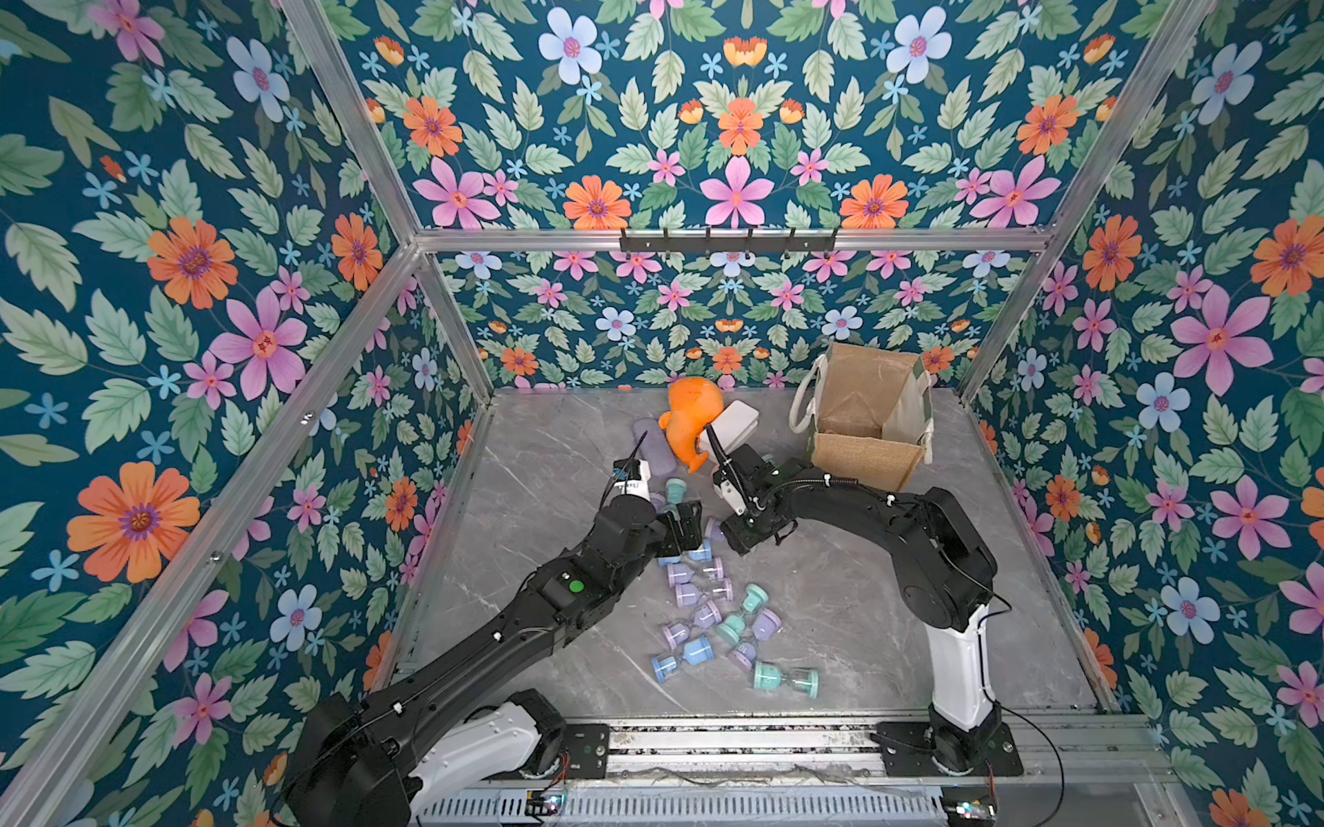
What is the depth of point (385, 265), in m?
0.89
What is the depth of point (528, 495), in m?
1.05
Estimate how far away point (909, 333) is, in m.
1.14
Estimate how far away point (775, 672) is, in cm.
80.3
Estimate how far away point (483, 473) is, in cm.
110.0
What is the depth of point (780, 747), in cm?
76.5
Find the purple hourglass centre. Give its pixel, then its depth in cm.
(676, 633), 83.4 cm
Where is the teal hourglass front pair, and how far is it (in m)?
(765, 675), 0.789 m
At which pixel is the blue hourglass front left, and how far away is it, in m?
(661, 666), 0.800 m
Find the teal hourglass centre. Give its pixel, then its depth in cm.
(756, 596), 88.3 cm
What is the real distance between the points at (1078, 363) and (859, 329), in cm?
40.8
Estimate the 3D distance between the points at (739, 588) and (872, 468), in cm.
31.7
